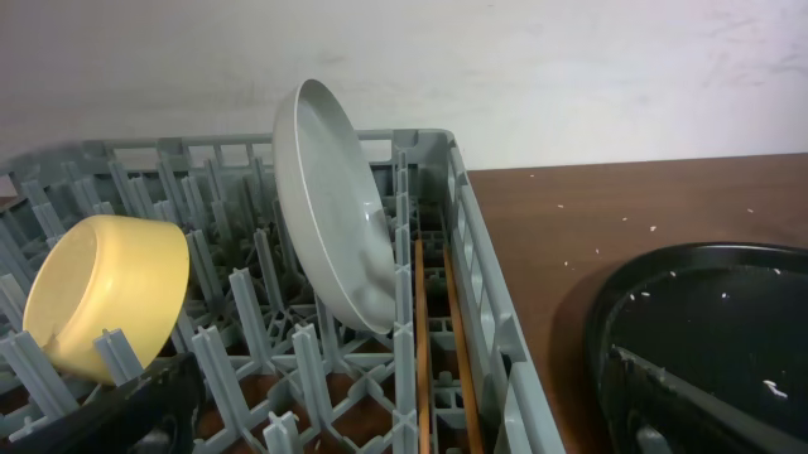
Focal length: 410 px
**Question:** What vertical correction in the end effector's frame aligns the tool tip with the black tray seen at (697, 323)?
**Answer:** Move the gripper 5.7 in down.

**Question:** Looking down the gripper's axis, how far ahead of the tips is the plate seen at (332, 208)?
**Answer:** 9.0 in forward.

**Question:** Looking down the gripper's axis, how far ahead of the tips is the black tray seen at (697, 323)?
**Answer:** 7.6 in forward.

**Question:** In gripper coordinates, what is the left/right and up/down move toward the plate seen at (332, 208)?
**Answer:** Shift 2.3 in left and 2.3 in down.

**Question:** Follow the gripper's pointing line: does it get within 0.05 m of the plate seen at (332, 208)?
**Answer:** No

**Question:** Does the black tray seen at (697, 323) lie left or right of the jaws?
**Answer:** Hmm, right.

